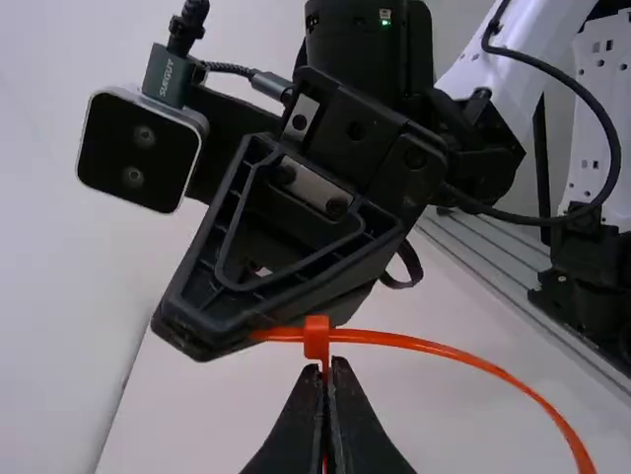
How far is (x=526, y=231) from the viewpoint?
2.314ft

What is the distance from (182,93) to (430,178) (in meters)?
0.10

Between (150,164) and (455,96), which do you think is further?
(455,96)

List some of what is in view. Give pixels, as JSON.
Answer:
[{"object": "strap", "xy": [449, 348]}]

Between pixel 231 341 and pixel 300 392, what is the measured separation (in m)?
0.02

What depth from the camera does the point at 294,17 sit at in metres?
0.76

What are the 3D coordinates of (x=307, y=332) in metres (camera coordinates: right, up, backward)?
(-0.004, -0.020, -0.083)

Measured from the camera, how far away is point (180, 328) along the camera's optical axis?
0.08m

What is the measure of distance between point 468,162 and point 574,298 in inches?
13.65

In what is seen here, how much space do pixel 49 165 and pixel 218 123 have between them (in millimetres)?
794

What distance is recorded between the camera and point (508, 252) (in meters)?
0.67

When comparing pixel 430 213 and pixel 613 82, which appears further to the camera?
pixel 430 213

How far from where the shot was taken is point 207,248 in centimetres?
9.2

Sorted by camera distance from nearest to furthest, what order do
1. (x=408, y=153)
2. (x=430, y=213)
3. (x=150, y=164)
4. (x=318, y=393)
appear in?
1. (x=318, y=393)
2. (x=408, y=153)
3. (x=150, y=164)
4. (x=430, y=213)

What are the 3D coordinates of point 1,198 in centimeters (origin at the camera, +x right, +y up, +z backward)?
(-50.9, 6.6, -60.2)

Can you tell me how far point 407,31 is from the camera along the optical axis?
0.675ft

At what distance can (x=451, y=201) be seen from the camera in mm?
224

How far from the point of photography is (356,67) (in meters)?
0.20
